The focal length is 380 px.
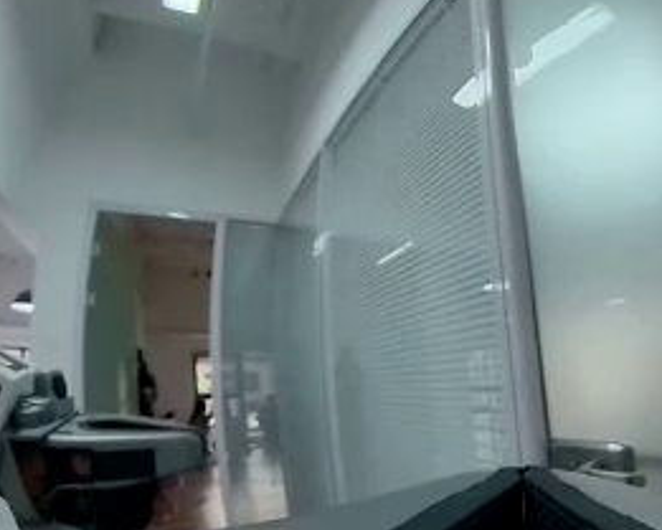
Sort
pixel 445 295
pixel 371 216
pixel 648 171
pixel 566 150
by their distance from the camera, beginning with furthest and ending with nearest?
pixel 371 216 → pixel 445 295 → pixel 566 150 → pixel 648 171

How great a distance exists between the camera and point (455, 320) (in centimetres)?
80.6

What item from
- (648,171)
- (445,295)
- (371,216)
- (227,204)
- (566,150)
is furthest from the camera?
(227,204)

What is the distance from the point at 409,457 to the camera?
3.177 ft

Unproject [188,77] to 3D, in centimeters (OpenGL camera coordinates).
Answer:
(-112.9, 135.1, -293.3)

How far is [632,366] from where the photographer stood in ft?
1.314

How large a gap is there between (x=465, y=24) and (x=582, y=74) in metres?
0.469

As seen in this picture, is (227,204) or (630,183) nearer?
(630,183)

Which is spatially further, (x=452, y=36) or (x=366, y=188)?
(x=366, y=188)

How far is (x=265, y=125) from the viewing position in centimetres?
302.8

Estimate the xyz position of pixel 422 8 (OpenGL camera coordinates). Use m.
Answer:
(0.219, 0.810, -1.089)

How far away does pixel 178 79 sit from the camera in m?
2.911

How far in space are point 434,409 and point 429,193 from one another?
538 millimetres

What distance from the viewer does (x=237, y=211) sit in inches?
111.59

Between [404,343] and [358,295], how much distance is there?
354mm

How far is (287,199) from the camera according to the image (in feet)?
8.417

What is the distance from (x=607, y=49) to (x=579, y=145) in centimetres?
18.0

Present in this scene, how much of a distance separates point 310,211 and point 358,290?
789 mm

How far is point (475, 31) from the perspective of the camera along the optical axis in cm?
81.8

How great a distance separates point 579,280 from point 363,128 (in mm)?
1117

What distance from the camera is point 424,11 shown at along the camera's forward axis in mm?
1083

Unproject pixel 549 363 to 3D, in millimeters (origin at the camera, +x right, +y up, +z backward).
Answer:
(351, -171, -554)

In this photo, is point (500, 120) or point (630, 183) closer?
point (630, 183)
